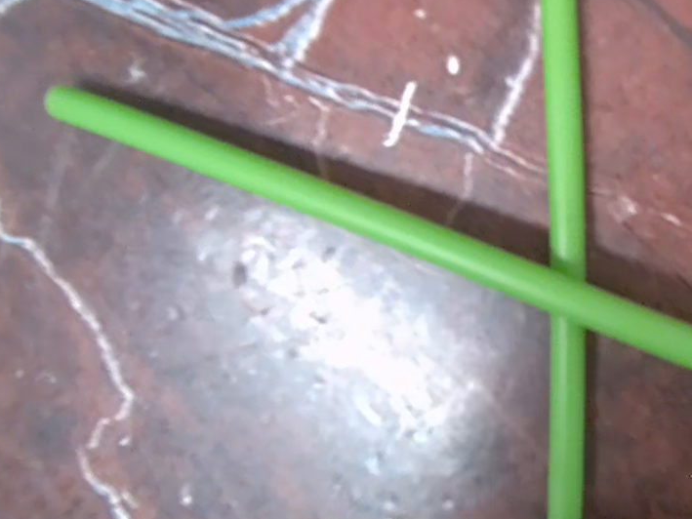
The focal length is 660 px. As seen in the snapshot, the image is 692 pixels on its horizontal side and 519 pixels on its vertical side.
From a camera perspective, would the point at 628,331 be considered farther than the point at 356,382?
No

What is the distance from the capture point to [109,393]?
0.124 metres

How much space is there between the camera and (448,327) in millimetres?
98

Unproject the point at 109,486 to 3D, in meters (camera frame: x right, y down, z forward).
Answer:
(-0.035, 0.034, 0.126)

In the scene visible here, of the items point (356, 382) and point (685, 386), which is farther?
point (356, 382)

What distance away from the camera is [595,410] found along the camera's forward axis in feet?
0.296

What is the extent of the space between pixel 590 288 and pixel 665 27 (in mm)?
34

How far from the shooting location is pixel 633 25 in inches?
3.16

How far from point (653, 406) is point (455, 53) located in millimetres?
55

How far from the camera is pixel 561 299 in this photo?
8.4 cm

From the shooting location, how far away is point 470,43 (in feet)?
0.296

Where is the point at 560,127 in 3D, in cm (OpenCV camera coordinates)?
(2.9, -1.7, 8.5)

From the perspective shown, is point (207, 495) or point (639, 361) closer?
point (639, 361)

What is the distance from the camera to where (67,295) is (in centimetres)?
12.4

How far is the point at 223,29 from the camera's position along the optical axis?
106 mm

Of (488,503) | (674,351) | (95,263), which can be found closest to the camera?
(674,351)

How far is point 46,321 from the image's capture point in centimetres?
12.6

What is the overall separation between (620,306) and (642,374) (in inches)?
0.47

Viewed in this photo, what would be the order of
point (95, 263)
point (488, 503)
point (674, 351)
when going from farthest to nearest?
point (95, 263) → point (488, 503) → point (674, 351)

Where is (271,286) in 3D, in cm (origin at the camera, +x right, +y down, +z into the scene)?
(-0.9, 0.4, 10.9)

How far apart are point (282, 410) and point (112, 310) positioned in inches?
1.23

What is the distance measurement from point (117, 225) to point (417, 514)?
0.205 ft

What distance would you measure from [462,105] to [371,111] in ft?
0.044
